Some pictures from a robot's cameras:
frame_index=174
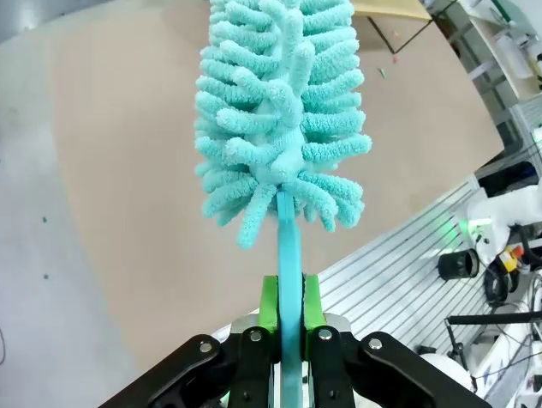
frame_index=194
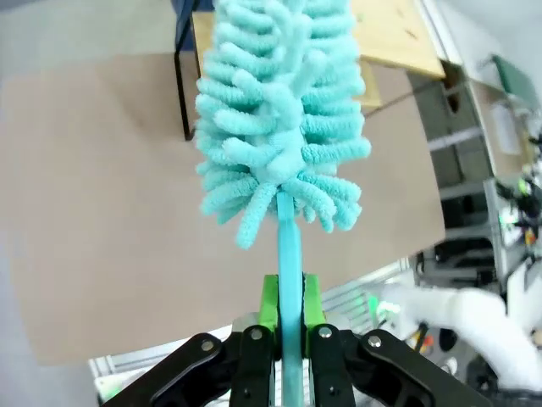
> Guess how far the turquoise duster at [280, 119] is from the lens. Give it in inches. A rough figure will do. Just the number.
4
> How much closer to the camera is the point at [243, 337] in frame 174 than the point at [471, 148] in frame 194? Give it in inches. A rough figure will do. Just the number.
104
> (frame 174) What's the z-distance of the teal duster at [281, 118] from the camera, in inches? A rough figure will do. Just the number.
4
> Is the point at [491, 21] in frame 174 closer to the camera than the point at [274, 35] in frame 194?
nope
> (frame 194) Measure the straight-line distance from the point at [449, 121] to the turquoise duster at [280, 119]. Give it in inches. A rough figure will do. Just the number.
134
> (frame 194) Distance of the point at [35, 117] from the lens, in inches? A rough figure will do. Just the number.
18
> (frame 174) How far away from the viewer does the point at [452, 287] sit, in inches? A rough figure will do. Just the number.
31
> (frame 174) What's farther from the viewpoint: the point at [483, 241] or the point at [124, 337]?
point at [483, 241]
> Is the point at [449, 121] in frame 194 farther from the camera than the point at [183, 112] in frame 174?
yep
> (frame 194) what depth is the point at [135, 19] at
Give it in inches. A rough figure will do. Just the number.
53
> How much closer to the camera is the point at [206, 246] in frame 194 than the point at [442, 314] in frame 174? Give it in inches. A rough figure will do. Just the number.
6
